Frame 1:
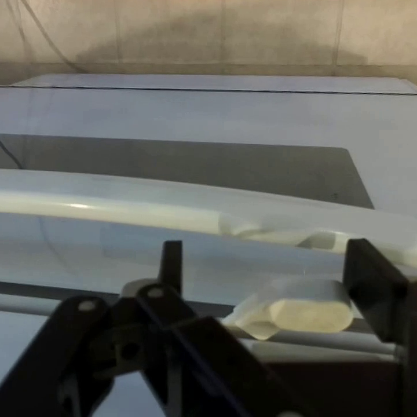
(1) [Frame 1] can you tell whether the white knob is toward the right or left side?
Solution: right
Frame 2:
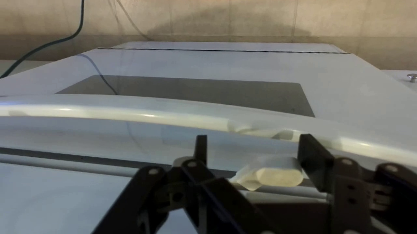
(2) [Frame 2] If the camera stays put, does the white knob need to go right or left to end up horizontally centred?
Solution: left
